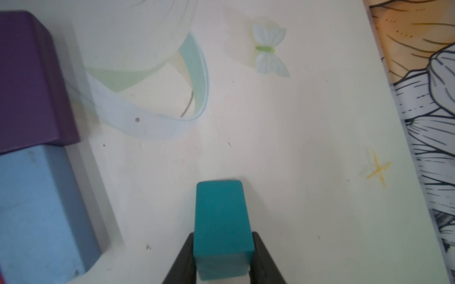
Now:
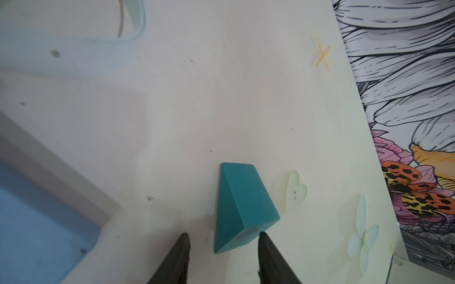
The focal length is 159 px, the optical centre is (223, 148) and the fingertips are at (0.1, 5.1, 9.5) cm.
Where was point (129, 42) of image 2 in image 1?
[187, 121]
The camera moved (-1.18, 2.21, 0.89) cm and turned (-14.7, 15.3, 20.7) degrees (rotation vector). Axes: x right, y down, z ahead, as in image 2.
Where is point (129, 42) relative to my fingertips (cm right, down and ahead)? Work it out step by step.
In image 1: (187, 121)
Lens distortion: small
Corrected for the turn = (187, 121) rotated by (14.7, -15.3, -20.7) degrees = (117, 97)
Parallax in y = 97 - 42 = 55 px
Pixels from centre = 97 - 148 = -51 px
Depth = (focal length * move down - pixels from centre * move ahead) / parallax = (159 * 2.21 - (-51) * 0.89) / 55 = (351.39 - (-45.39)) / 55 = 396.78 / 55 = 7.2 cm
Right of the camera: about -4.2 cm
Down from the camera: about -4.5 cm
Offset = (right, down, depth) - fingertips = (-4.2, -4.5, 7.2) - (0.1, 5.1, 9.5) = (-4.3, -9.6, -2.3) cm
Would the fingertips close on that exact spot? no
